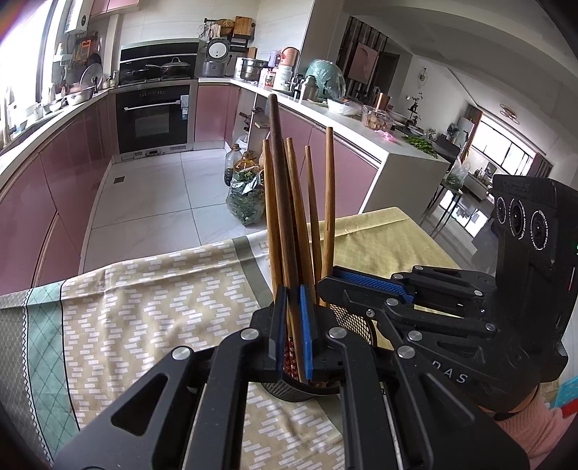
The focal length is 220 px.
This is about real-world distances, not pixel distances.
The distance from point (244, 69) to point (173, 172) is 115 centimetres.
The camera sees point (118, 232) at a depth of 114 centimetres.
The distance of point (251, 179) from point (118, 232) is about 97 centimetres.
Measured from the camera, point (251, 179) is 134 centimetres away.
When point (288, 391) and point (170, 403) are compared by camera distance, the farther is point (288, 391).
